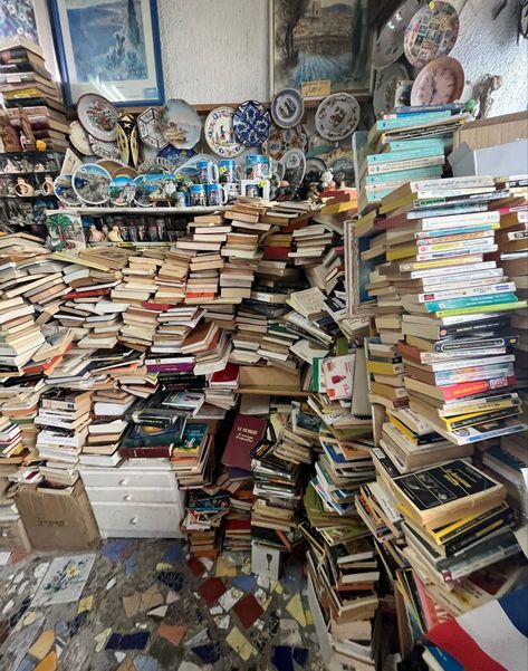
Find the true width of the cardboard box seen at x=58, y=518.
Answer: 0.36 metres.
What's the range from the camera to the red book seen at x=243, y=441?
Answer: 1.45 metres.
What's your best estimate of how long the floral patterned plate seen at x=98, y=116 is?
Answer: 0.23 metres.
What's the z-distance of the floral patterned plate seen at x=98, y=116 from the camera?
Answer: 1.59 metres.
Before I go further, how long is the blue book seen at x=469, y=302?
Answer: 0.19 metres.
Distance of the cardboard box seen at x=58, y=518 from the lens?
Answer: 1.45 metres.
